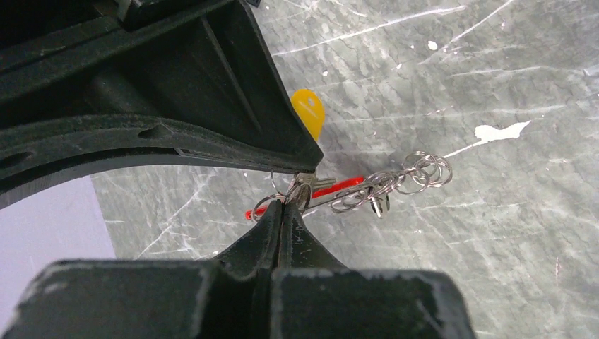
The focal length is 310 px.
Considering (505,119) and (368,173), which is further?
(368,173)

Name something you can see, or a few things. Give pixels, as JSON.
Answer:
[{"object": "red strip", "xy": [337, 188]}, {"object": "keyring", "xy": [263, 207]}]

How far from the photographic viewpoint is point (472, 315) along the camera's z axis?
0.802 feet

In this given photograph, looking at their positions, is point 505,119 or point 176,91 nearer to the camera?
point 176,91

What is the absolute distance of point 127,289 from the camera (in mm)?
32

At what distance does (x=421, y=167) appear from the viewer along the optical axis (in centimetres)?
25.2

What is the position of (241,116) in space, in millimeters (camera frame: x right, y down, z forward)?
(-23, -22, 121)

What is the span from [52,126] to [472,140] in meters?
0.25

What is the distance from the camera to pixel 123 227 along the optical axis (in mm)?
504

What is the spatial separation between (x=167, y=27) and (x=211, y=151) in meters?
0.04

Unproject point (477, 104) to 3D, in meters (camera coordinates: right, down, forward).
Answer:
(0.134, -0.051, 0.228)

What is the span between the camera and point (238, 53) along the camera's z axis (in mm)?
123

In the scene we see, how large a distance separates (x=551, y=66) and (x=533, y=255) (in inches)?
5.24

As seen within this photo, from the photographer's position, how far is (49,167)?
89 mm

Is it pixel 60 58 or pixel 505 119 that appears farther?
pixel 505 119

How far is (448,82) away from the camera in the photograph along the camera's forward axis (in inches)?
9.31

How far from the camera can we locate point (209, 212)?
0.39 meters

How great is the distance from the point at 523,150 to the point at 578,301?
0.11m
